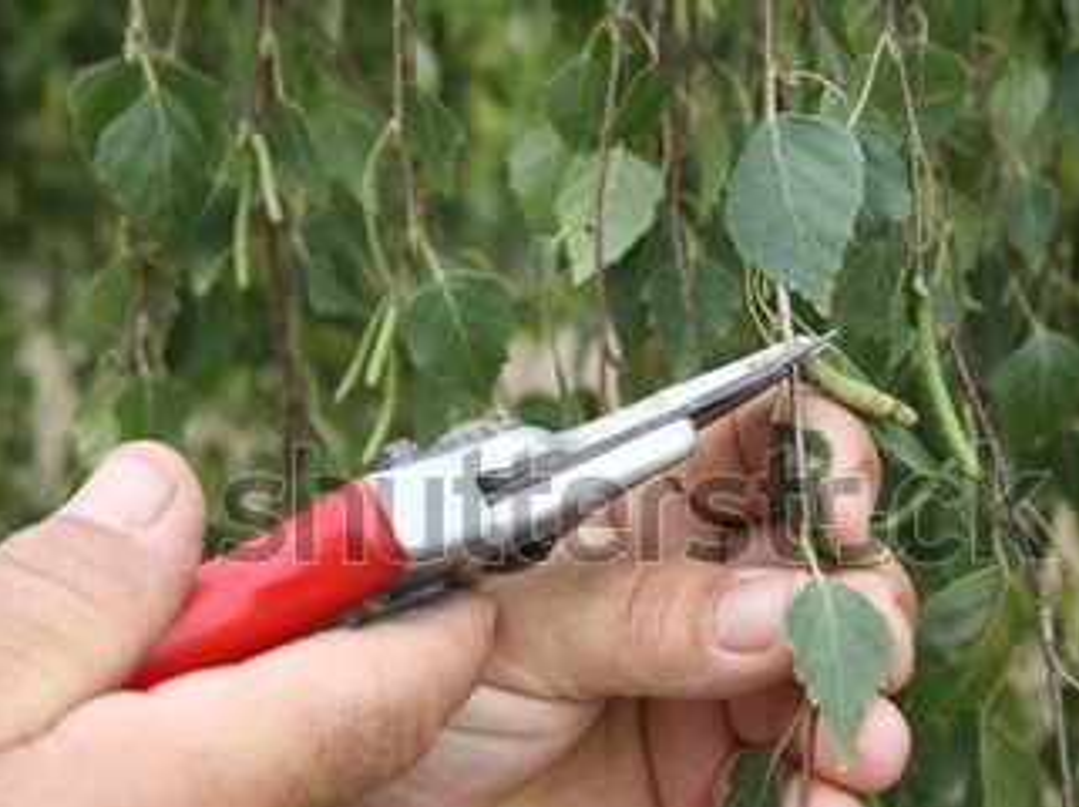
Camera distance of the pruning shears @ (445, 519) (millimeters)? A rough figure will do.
624 millimeters
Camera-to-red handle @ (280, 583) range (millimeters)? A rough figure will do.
621 millimeters
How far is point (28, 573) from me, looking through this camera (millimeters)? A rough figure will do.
605 millimeters
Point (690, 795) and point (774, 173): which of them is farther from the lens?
Point (690, 795)
